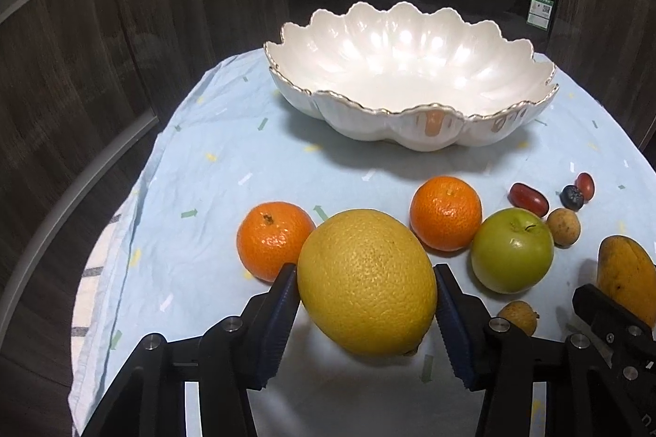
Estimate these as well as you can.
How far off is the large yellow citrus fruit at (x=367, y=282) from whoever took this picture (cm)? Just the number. 8.9
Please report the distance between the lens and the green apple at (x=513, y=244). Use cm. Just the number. 12.8
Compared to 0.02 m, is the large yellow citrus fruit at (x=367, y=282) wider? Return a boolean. True
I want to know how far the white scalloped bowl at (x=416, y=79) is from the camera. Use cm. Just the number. 31.0
